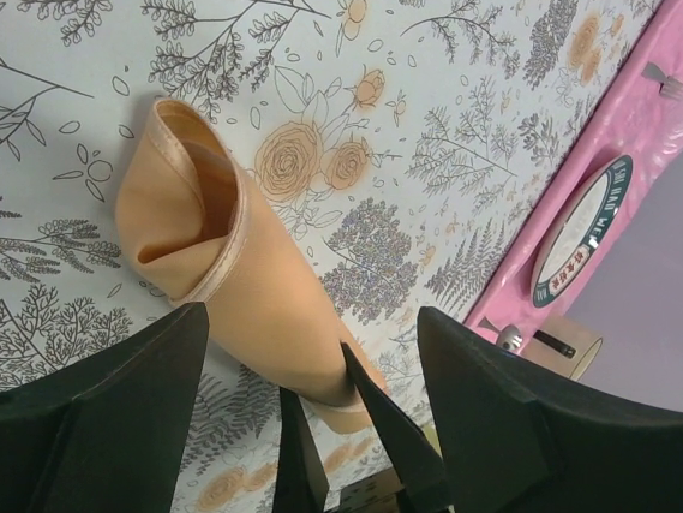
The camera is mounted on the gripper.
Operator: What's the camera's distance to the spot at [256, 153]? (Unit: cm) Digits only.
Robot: 20.0
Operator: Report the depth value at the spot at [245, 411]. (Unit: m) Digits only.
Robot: 0.293
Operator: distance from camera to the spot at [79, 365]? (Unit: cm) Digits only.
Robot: 9.0
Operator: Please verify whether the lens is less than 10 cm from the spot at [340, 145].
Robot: nope
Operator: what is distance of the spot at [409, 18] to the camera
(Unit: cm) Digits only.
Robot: 22.6
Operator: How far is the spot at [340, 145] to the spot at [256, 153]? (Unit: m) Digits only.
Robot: 0.051
